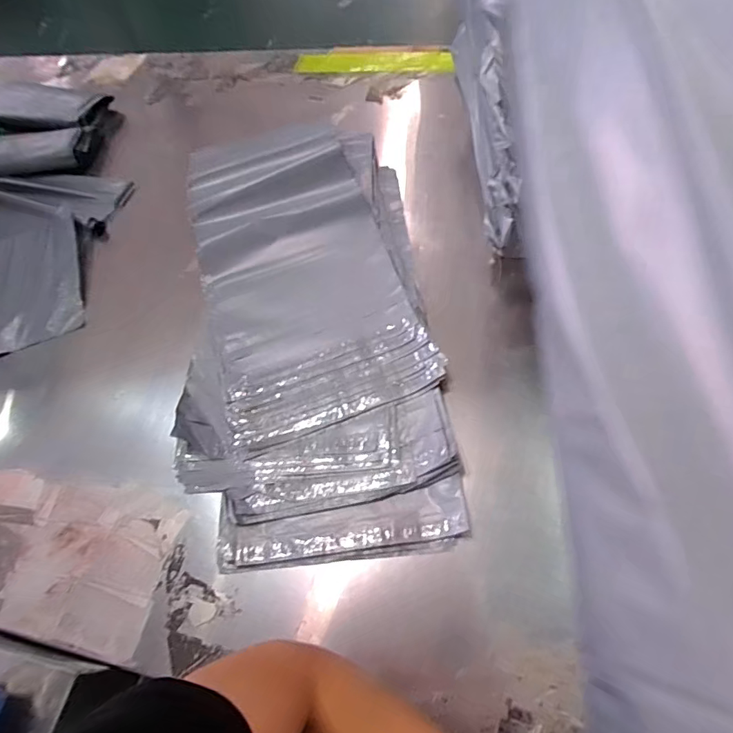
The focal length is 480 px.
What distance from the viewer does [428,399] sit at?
69.4 cm

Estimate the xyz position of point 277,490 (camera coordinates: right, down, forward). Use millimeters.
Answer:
(-120, 167, 648)

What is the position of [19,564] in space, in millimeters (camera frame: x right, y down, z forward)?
(-452, 259, 625)

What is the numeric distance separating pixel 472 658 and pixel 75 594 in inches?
19.59

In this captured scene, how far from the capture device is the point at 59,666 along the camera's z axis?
1.739ft

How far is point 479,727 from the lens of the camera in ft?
1.713

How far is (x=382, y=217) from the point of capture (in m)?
0.894

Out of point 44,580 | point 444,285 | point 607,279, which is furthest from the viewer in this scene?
point 444,285

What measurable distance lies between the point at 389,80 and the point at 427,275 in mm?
605

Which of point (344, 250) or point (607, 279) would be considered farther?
point (344, 250)

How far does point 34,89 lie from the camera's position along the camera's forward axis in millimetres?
1297

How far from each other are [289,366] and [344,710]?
462mm

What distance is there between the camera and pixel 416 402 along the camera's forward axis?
69.3cm

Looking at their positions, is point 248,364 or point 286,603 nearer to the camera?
point 286,603

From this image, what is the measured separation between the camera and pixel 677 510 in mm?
205

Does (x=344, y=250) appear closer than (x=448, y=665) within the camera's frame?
No

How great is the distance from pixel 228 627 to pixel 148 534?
163mm

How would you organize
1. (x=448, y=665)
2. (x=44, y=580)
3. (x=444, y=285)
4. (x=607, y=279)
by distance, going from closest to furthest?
(x=607, y=279)
(x=448, y=665)
(x=44, y=580)
(x=444, y=285)

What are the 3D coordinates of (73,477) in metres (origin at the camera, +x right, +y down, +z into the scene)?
(-0.397, 0.150, 0.649)

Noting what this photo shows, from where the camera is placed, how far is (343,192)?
924mm

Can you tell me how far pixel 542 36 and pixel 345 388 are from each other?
1.716 feet

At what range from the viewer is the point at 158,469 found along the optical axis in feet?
2.454
